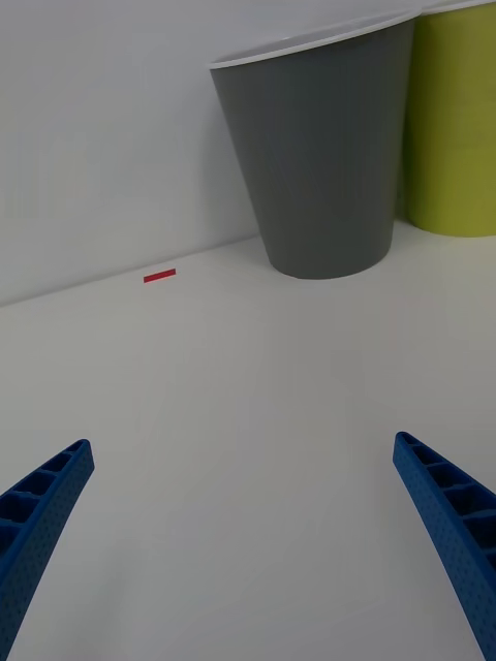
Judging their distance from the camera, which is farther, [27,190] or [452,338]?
[27,190]

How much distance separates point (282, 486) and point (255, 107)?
32.1 cm

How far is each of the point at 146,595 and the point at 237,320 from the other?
0.267 meters

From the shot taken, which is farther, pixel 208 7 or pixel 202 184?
pixel 202 184

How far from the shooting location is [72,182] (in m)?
0.510

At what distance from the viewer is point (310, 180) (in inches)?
15.66

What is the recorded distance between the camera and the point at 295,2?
0.457m

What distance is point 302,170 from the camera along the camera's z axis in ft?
1.289

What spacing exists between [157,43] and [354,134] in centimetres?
25.8

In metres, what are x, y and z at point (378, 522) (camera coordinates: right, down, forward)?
(0.078, 0.112, 0.239)

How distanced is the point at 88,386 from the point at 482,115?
0.471 metres

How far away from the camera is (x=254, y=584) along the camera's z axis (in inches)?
8.84

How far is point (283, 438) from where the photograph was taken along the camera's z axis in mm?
301

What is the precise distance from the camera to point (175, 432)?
325 mm

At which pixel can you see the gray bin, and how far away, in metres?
(321,156), 0.380 metres

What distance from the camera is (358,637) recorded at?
0.196m

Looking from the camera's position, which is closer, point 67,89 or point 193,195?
point 67,89

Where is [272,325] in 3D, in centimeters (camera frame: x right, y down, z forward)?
(2.6, -0.7, 41.7)
